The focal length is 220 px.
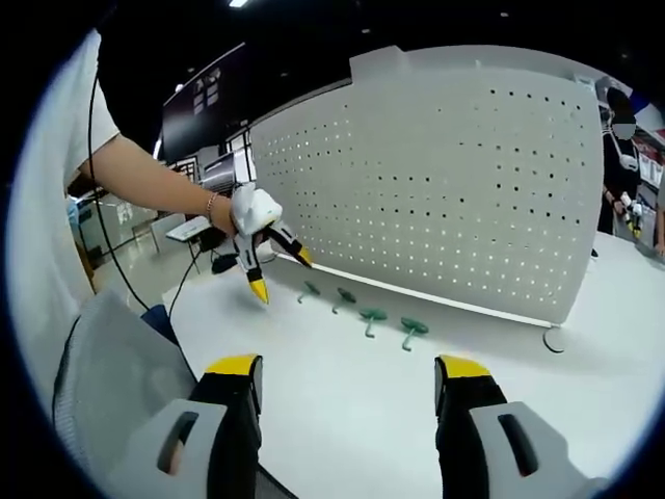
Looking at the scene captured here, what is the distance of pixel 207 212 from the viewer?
34.5 centimetres

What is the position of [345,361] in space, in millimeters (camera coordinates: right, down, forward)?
(0, 141, 269)

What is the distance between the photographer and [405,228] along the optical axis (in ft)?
1.12

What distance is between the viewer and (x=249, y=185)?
310 mm

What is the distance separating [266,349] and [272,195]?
0.38m

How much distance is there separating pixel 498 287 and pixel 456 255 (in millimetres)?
87

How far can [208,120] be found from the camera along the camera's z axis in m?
0.59

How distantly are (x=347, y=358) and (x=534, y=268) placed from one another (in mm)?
297

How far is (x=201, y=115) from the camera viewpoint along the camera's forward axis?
58.8cm

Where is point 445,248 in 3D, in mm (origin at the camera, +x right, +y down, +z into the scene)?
(153, -10, 313)

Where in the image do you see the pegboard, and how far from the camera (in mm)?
(436, 187), 284 mm

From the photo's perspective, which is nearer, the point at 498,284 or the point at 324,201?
the point at 498,284

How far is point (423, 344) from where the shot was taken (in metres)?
0.28

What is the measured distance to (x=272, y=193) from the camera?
0.52 metres

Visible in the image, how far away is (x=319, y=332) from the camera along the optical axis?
326 millimetres

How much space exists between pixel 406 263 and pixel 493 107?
0.28 m

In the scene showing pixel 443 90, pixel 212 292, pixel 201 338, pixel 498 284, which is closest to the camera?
pixel 443 90

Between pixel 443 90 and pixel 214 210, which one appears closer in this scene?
pixel 443 90
